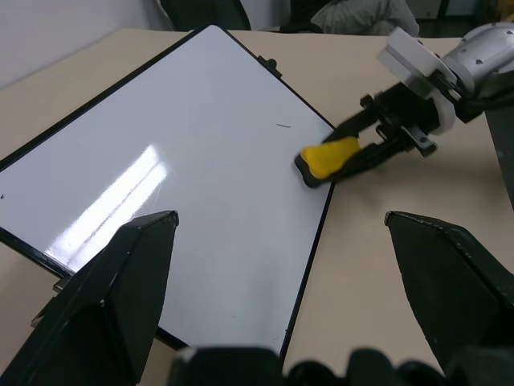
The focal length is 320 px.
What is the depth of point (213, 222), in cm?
21.5
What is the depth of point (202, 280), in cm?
19.3
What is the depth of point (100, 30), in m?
0.77
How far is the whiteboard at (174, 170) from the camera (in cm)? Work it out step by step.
Actual size ≈ 19.4 cm
Opposite edges: (73, 114), (312, 247)
Size in pixels = √((312 - 73)² + (247 - 114)²) = 274 px
Depth = focal length × actual size / size in pixels = 320 × 19.4 / 274 = 22.7 cm
